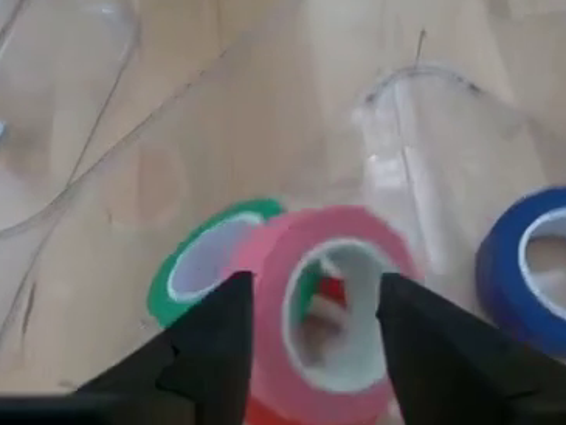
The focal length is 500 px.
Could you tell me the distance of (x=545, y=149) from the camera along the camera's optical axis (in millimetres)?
231

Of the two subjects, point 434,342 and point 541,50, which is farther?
point 541,50

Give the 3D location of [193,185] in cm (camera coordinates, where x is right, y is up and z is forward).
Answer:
(-4.3, 1.3, 24.2)

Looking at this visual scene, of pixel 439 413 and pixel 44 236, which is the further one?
pixel 44 236

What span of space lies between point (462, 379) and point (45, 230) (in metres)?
0.221

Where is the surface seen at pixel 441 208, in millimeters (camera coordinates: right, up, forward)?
(70, 2, 225)

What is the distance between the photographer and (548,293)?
8.09 inches

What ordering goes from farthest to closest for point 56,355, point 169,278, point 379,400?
point 56,355 > point 169,278 > point 379,400

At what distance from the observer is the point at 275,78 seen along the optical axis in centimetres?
26.2

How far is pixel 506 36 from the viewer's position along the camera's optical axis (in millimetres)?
257

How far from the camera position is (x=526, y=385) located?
0.203 feet

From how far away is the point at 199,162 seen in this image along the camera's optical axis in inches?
9.72

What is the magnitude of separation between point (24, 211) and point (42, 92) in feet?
0.235

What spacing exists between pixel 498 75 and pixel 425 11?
0.175 ft

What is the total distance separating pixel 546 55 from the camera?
0.250 m

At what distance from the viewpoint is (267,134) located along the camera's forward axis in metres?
0.249

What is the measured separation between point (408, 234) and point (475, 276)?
32 millimetres

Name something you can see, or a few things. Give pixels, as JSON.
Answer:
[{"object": "pink tape", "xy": [315, 321]}]
